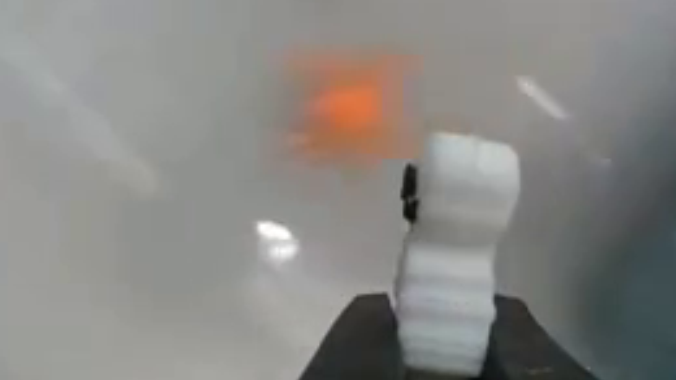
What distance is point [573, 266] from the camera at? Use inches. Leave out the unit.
8.0
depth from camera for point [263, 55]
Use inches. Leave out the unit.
7.9
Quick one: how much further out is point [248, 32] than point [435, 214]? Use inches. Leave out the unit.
3.8
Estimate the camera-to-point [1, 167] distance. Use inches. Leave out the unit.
8.1
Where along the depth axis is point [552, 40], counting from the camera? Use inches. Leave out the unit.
7.8
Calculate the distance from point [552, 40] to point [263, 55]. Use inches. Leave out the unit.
2.7
